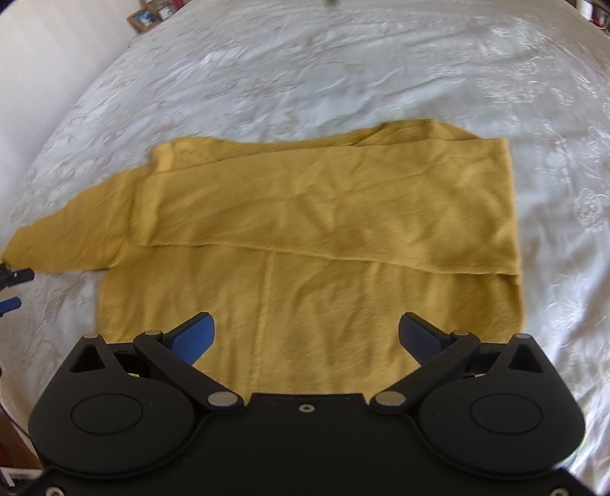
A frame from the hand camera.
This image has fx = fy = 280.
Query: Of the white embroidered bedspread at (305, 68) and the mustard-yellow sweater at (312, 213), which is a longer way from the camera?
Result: The white embroidered bedspread
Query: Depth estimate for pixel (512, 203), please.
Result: 19.9 cm
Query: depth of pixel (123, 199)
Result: 30.3 cm
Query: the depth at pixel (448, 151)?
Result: 22.9 cm
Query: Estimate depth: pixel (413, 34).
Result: 35.3 cm
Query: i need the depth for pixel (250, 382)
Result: 18.7 cm
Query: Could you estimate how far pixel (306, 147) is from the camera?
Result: 27.5 cm
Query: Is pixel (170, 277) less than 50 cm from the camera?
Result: Yep
